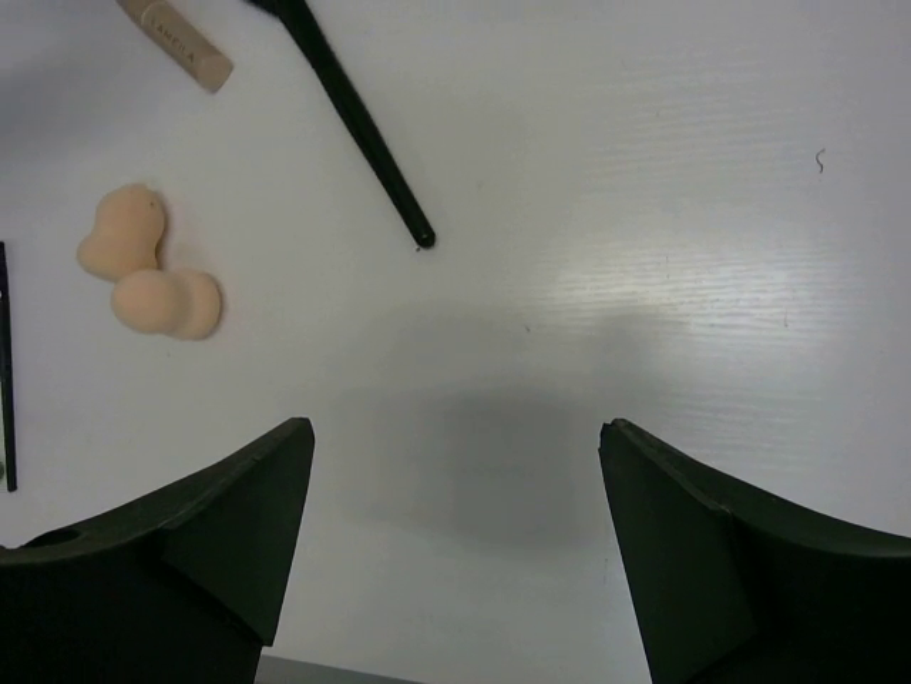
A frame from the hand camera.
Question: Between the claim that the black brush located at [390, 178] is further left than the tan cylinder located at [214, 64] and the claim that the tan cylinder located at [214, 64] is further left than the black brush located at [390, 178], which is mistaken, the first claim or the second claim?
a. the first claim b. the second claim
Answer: a

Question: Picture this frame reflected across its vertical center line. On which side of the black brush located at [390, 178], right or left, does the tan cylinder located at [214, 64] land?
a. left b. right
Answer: b

